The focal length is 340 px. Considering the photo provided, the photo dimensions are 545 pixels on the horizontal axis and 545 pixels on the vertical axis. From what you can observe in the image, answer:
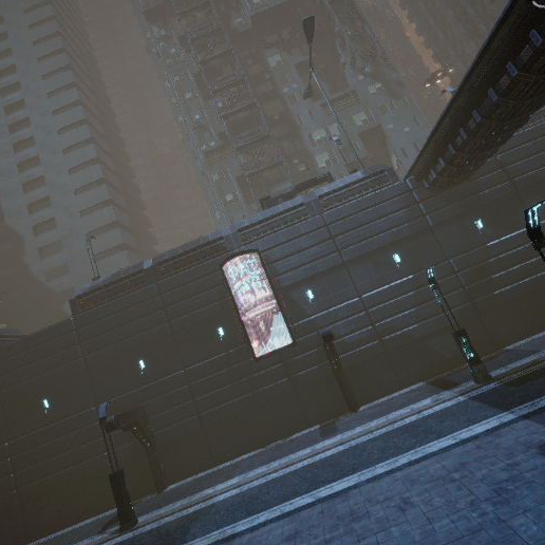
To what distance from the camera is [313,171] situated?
38.4 metres

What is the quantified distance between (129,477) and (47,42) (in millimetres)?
55126

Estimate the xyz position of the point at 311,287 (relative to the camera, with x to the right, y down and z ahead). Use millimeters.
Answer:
(2477, 969, 21770)

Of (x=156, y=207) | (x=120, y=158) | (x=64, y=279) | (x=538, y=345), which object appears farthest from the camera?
(x=156, y=207)

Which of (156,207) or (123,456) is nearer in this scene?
(123,456)

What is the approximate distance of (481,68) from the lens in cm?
1370

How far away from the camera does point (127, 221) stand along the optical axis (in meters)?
42.6

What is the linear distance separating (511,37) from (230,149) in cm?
3304

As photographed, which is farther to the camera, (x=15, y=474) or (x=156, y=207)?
(x=156, y=207)

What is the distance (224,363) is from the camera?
69.4 ft

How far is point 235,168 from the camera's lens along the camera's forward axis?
124ft

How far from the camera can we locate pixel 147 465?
20645 mm

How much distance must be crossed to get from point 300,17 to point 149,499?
2055 inches

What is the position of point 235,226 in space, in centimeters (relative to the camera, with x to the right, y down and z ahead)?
(-263, -323, 2362)

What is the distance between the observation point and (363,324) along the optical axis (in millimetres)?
20803

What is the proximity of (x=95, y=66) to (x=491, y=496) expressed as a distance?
7203 centimetres

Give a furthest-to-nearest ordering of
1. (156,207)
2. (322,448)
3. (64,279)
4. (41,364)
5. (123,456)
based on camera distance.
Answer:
(156,207) > (64,279) > (41,364) > (123,456) > (322,448)

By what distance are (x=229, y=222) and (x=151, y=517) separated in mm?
28087

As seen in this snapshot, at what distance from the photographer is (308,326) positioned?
21.1 m

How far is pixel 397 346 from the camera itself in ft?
66.9

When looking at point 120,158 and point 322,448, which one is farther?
point 120,158

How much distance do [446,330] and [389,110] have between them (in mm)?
29337

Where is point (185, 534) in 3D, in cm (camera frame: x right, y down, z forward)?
(-317, 953, 1246)
